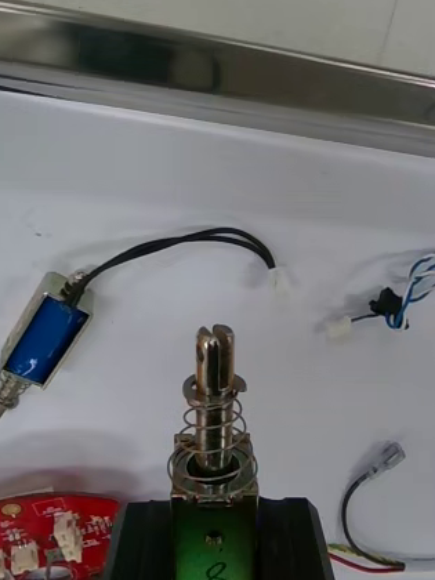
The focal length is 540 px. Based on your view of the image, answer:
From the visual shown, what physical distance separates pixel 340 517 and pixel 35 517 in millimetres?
126

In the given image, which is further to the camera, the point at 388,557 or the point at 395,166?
the point at 388,557

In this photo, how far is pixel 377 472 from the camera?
22.2 centimetres

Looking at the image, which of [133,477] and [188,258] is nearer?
[188,258]

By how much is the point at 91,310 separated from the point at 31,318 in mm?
17

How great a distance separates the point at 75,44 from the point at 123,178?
4.8cm

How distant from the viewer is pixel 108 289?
0.165 metres

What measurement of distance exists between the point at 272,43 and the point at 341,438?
5.76 inches

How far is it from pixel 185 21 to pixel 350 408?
5.75 inches

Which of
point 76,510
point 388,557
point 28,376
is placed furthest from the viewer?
point 388,557

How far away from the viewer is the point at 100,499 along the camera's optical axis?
184mm

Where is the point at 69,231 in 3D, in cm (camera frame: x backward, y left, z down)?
(-15.4, 4.2, -1.7)

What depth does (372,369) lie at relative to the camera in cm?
20.0

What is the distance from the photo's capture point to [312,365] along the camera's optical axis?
0.635 ft

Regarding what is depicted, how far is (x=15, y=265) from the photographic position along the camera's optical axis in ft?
0.511

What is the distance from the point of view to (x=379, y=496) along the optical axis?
9.20 inches

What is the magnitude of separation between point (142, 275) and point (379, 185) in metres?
0.078

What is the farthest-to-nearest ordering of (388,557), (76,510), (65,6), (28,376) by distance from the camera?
(388,557)
(76,510)
(28,376)
(65,6)

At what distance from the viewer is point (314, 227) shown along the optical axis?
0.169 metres

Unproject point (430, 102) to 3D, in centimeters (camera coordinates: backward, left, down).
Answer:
(-12.6, -5.1, -4.5)

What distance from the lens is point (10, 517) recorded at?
0.588 ft

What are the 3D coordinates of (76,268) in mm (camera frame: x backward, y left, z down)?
(-160, 41, -6)
